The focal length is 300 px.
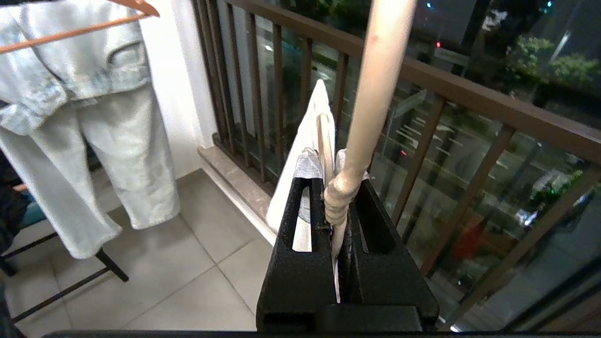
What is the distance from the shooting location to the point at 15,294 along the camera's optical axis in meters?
1.359

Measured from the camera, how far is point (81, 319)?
1.303m

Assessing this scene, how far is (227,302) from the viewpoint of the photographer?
1306mm

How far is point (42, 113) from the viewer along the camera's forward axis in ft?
2.350

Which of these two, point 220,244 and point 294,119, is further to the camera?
point 220,244

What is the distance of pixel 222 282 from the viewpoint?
1367 millimetres

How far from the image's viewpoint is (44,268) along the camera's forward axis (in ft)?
4.715

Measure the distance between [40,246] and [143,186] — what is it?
0.987m

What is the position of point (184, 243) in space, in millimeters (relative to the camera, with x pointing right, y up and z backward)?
(-596, -376, -1524)

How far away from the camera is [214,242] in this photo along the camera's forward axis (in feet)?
4.963

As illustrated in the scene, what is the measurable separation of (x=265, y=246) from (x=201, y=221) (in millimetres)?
387

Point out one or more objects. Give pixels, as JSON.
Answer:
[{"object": "pale denim garment", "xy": [70, 80]}]

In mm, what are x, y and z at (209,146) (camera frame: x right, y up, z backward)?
(-537, 128, -1751)

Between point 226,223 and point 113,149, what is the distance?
2.473ft

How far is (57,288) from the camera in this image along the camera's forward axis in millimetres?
1360

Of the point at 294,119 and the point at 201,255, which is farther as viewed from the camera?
the point at 201,255

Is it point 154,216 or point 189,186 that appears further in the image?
point 189,186

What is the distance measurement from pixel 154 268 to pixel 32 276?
0.565m
